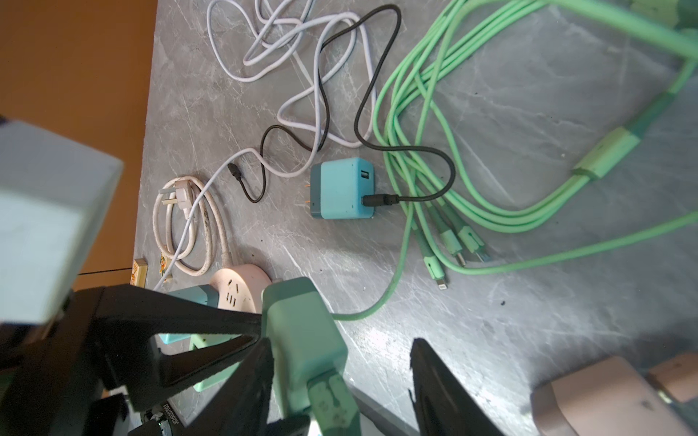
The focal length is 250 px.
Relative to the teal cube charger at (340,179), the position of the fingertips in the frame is lower.
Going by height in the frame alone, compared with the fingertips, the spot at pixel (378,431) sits lower.
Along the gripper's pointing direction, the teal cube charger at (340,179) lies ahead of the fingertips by 10 cm.
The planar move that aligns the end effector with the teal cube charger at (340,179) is 0 cm right and 3 cm up.
